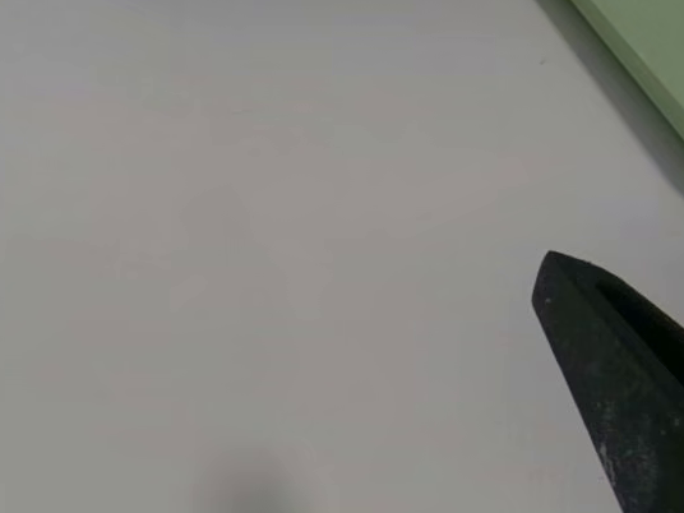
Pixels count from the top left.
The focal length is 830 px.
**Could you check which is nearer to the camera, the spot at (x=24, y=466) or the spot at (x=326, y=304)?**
The spot at (x=24, y=466) is the nearer one.

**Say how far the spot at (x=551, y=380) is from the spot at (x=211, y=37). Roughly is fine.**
About 21 centimetres, straight-line.

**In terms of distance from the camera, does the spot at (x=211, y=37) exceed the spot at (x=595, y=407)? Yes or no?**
yes

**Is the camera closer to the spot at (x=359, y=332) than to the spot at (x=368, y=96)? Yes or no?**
yes

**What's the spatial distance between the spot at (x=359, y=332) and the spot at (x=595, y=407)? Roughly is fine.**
About 12 centimetres, straight-line.

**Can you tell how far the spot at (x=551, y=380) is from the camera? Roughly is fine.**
It's about 23 centimetres away.

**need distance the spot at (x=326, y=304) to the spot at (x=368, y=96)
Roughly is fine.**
About 11 centimetres.

